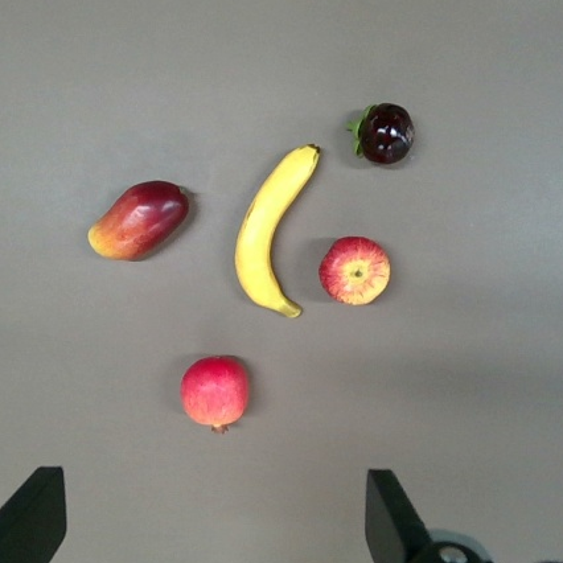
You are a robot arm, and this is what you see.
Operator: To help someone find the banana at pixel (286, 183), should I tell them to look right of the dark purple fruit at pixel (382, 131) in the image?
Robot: no
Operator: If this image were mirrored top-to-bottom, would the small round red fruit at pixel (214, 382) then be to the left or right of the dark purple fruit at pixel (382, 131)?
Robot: left
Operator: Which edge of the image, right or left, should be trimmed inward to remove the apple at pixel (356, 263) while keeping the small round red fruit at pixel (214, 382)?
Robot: right
